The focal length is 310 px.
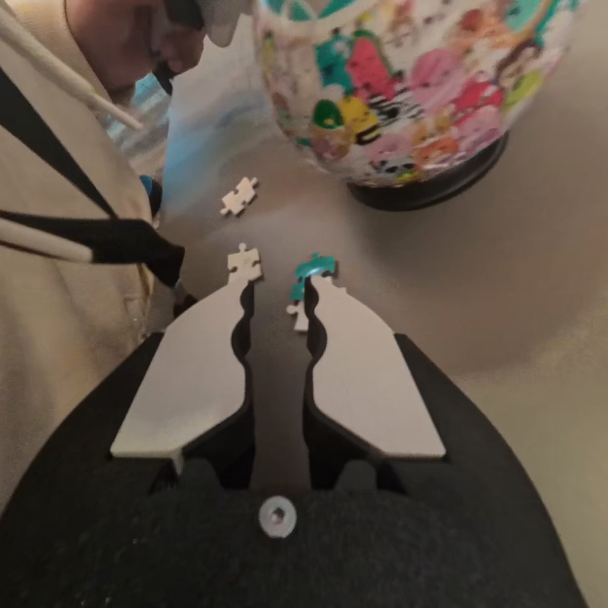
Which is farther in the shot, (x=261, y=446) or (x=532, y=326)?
(x=261, y=446)

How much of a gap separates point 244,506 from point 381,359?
5.2 centimetres

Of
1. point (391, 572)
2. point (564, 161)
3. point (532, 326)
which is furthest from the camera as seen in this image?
point (564, 161)

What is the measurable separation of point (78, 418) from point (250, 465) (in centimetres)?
11.9

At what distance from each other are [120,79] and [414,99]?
1.033ft

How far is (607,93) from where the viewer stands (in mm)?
163

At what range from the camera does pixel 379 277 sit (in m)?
0.176

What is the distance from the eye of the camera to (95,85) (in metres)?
0.266

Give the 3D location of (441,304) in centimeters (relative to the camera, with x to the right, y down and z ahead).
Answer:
(6.7, 0.0, 15.7)

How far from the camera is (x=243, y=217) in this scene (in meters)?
0.246

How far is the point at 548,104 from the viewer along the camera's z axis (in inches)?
6.84

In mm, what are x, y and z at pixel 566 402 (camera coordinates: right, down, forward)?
(99, 37, 124)

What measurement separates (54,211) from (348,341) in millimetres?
205

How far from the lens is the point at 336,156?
132 millimetres

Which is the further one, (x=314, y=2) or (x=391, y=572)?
(x=314, y=2)

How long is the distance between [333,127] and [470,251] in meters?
0.093

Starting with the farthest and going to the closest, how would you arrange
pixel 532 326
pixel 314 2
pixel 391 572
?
pixel 532 326
pixel 314 2
pixel 391 572

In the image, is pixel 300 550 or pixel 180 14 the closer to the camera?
pixel 300 550

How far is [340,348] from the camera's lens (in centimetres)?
8.9

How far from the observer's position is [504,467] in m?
0.063

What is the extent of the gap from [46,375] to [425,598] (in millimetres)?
182

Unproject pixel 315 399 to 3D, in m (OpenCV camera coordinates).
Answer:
(0.002, 0.023, 0.074)

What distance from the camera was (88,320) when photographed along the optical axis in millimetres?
181
